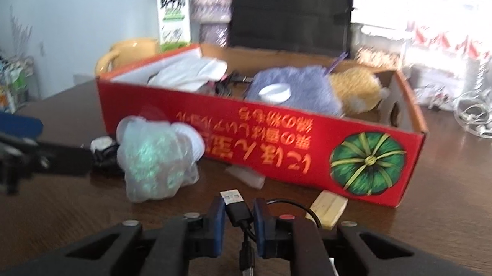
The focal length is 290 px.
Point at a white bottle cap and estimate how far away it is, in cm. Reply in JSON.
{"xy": [277, 93], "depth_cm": 27.1}
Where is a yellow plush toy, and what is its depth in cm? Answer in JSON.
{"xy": [358, 89], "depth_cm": 30.9}
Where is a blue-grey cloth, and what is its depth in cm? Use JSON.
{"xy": [311, 89], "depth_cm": 27.4}
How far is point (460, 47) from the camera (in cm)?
43.2
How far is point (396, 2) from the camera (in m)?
0.407
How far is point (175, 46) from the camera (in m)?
0.645
